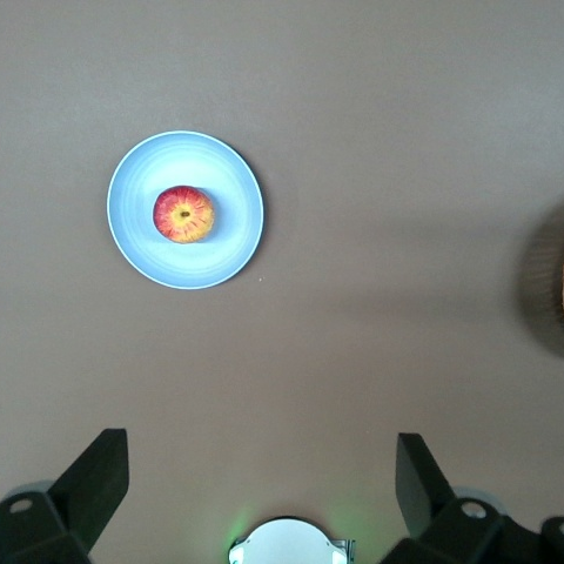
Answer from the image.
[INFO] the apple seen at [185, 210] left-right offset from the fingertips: left 115 mm
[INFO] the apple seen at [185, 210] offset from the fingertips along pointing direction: 379 mm
